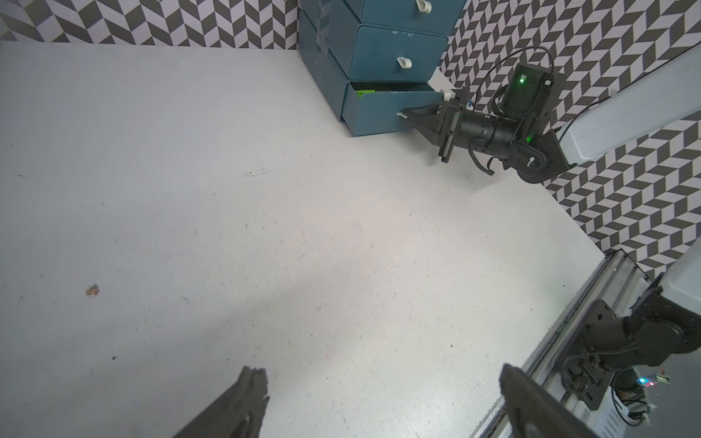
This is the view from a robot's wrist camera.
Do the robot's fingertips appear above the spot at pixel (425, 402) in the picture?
yes
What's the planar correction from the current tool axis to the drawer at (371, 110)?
right 3 millimeters; up 74 millimeters
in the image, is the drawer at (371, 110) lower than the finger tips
no
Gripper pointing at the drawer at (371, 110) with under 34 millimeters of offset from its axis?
no
